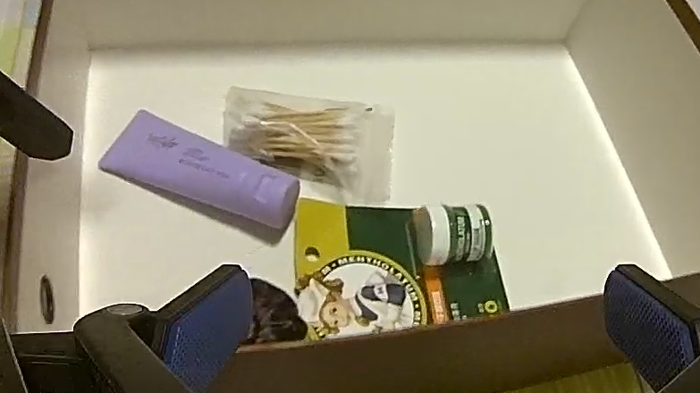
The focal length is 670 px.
Operator: Before I do anything, I need to know how wide the lilac tube is.
a) 2.0 cm b) 8.6 cm c) 3.2 cm d) 5.2 cm
Robot: c) 3.2 cm
Operator: Tell me how far into the scene the lilac tube sits, measured from the camera.
a) 147.6 cm b) 33.2 cm c) 311.4 cm d) 70.0 cm
Robot: b) 33.2 cm
